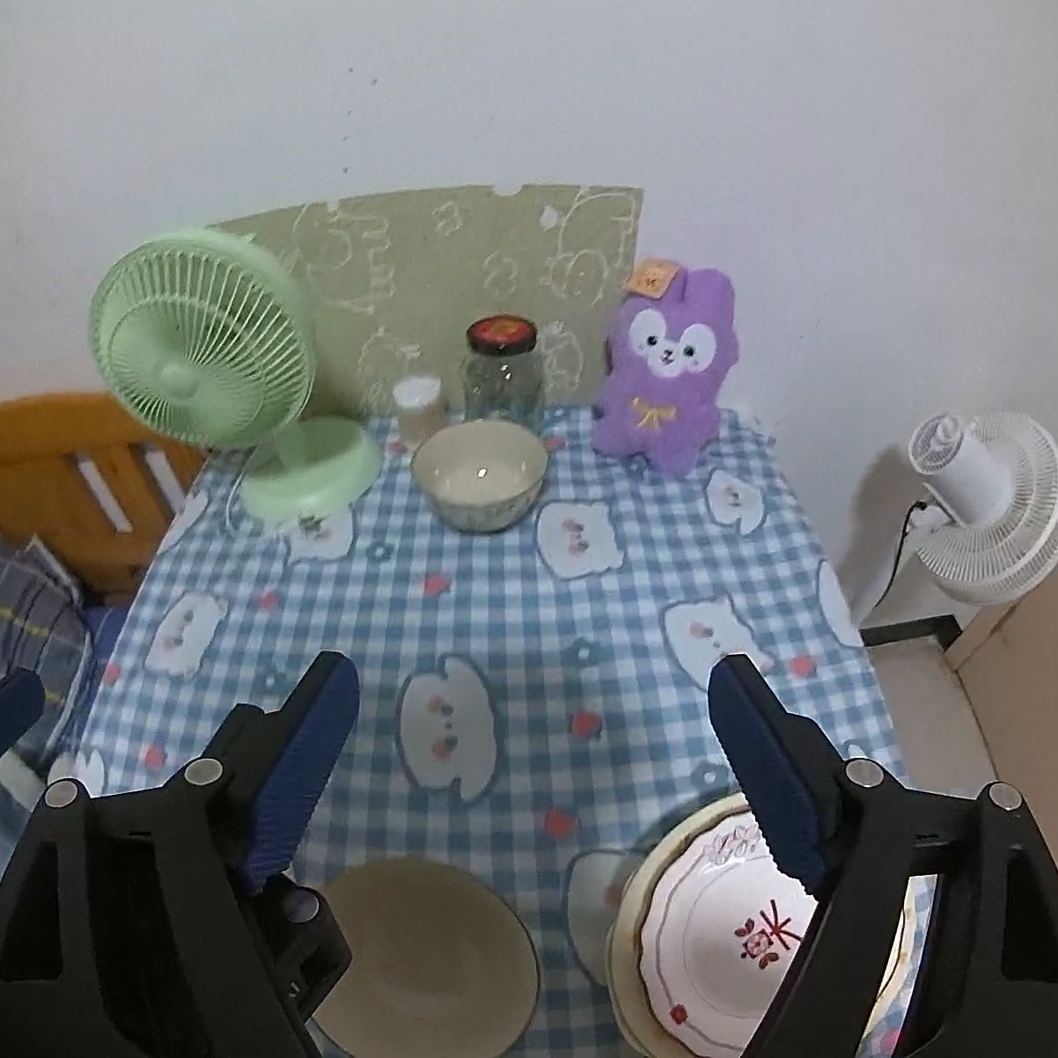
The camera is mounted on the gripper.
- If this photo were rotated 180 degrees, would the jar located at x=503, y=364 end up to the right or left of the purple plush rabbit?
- right
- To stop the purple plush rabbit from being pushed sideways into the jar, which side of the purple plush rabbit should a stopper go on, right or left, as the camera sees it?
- left
